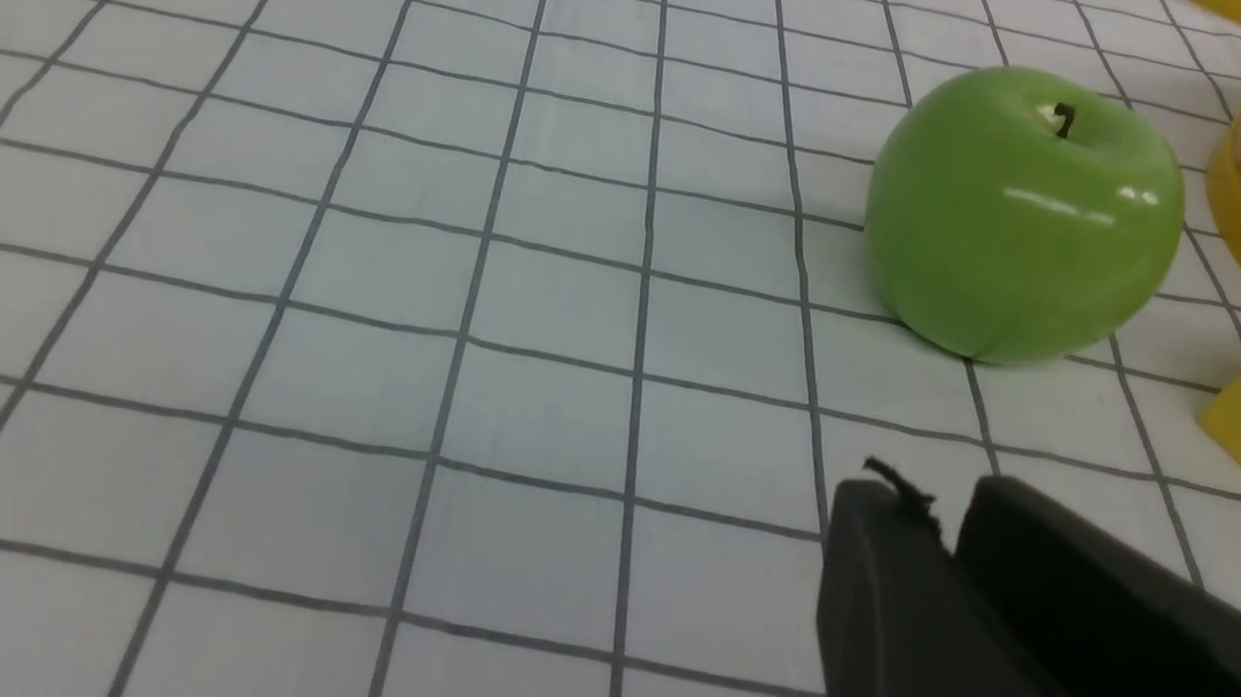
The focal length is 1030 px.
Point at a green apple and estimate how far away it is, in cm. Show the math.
Pixel: (1027, 182)
Edge pixels: (957, 352), (1082, 87)
Span in the image = √((1082 - 957)² + (352 - 87)²) = 293 px
Real span ≈ 7.7 cm
Distance from the camera = focal length · real span / span in the image = 1030 · 7.7 / 293 = 27.1 cm
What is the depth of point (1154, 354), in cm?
31.6
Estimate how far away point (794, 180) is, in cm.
34.4
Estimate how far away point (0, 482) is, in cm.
21.8
